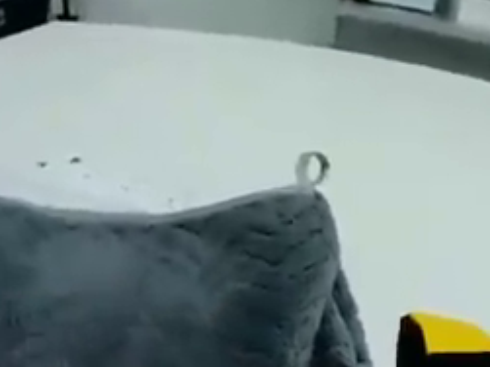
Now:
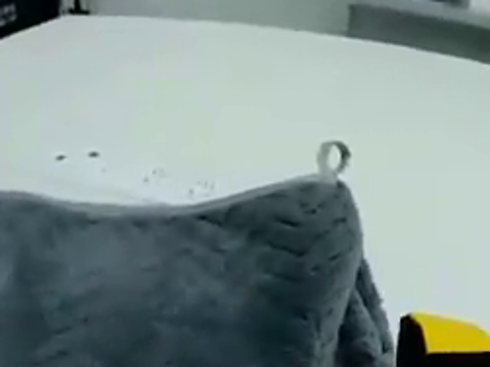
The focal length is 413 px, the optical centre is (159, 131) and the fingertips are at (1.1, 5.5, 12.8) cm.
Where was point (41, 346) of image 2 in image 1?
[17, 349]
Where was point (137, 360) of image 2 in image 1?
[110, 365]
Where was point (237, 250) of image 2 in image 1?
[213, 259]
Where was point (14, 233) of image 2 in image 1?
out of view
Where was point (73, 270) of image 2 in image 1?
[50, 275]
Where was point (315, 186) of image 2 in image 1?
[292, 197]
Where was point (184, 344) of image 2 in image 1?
[155, 351]
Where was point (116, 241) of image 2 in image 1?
[94, 247]
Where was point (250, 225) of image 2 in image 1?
[228, 234]
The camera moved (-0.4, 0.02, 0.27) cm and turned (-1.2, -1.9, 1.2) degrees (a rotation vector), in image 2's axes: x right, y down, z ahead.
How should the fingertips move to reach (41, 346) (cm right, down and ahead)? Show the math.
Same point in image 1: (17, 349)
Lens distortion: too large to triangulate
Depth by eye: about 18.5 cm
Right of the camera: about -6.1 cm
Down from the camera: about 11.1 cm
Offset = (right, down, depth) - fingertips = (-6.1, 11.1, 18.5) - (1.1, 5.5, 12.8) = (-7.2, 5.6, 5.7) cm
Would the fingertips close on that exact spot? no
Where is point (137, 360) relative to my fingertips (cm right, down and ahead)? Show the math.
Same point in image 1: (110, 365)
Lens distortion: too large to triangulate
Depth by eye: about 17.5 cm
Right of the camera: about -1.1 cm
Down from the camera: about 10.9 cm
Offset = (right, down, depth) - fingertips = (-1.1, 10.9, 17.5) - (1.1, 5.5, 12.8) = (-2.2, 5.4, 4.7) cm
Would the fingertips close on that exact spot? no
